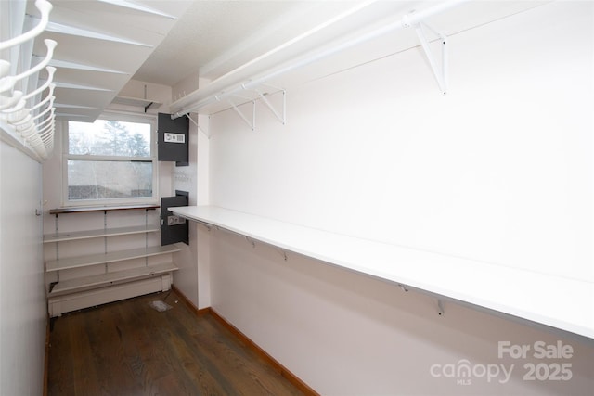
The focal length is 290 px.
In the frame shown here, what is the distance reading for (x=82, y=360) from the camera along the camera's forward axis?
8.30 feet

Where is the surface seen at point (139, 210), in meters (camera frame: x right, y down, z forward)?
(-2.01, 0.17, 3.74)

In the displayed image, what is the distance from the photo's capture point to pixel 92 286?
3439 millimetres

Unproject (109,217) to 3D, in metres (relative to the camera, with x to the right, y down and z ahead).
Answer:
(-2.26, 0.24, 3.55)

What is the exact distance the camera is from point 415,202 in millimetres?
1426

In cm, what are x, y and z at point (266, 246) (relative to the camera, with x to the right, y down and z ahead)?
(-25, 40, 241)

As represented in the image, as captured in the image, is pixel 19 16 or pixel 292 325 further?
pixel 292 325

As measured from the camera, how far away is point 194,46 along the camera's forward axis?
8.11ft

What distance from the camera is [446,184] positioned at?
132 centimetres

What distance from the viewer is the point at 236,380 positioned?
2.29 meters

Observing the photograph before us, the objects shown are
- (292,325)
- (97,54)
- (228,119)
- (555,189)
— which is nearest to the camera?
(555,189)

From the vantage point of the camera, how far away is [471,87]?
122 centimetres

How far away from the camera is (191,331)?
2975 mm

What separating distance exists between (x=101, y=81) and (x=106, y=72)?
190 millimetres

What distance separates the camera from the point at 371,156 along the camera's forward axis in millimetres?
1605

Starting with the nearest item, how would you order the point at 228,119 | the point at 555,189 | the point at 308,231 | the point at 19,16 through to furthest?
1. the point at 19,16
2. the point at 555,189
3. the point at 308,231
4. the point at 228,119

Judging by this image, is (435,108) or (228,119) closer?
(435,108)

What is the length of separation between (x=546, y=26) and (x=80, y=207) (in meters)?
4.15

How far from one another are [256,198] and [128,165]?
2155 mm

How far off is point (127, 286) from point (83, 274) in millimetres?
495

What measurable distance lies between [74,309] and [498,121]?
4304 millimetres

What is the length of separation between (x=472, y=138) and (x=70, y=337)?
3737 mm

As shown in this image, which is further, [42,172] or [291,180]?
[42,172]
